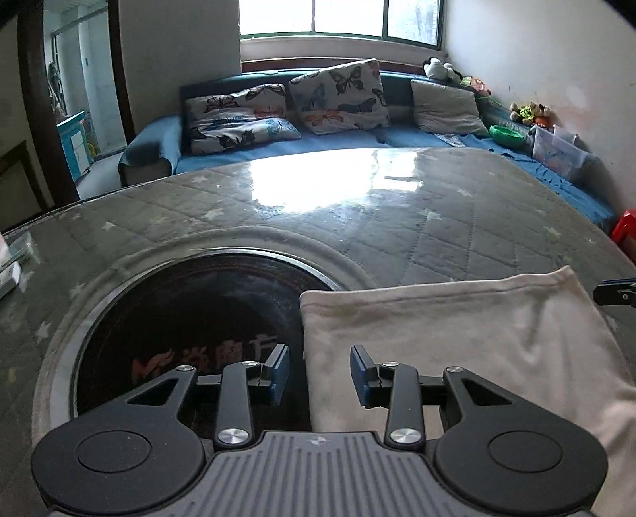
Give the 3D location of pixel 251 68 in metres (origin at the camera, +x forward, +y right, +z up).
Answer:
(1.715, -0.504, 1.544)

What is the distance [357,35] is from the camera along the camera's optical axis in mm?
2038

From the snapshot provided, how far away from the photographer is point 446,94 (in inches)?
67.91

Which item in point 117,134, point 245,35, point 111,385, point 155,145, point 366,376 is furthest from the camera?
point 117,134

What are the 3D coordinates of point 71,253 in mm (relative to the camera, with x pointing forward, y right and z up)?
(266, -309, 30)

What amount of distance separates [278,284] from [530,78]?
2603 mm

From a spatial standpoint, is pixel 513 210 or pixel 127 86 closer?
pixel 513 210

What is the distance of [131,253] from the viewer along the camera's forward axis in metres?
0.27

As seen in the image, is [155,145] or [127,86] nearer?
[155,145]

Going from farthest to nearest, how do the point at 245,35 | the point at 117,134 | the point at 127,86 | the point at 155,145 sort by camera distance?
1. the point at 117,134
2. the point at 245,35
3. the point at 127,86
4. the point at 155,145

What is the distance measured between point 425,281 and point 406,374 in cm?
15.9

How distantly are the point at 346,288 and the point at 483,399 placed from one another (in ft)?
0.53

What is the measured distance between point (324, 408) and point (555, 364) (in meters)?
0.18

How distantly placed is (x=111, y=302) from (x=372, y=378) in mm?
239

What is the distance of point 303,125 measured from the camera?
164.4 centimetres

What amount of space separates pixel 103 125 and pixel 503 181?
4606 mm

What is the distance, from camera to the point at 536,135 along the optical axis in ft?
4.62

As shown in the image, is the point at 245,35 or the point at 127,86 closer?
the point at 127,86

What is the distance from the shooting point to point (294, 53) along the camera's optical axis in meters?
1.96

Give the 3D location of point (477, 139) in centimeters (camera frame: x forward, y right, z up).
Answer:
(165.6, 109.5, 96.6)

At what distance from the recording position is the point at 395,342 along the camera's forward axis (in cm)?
19.2

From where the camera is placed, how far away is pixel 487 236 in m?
0.29

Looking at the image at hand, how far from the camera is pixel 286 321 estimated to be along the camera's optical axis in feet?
0.69
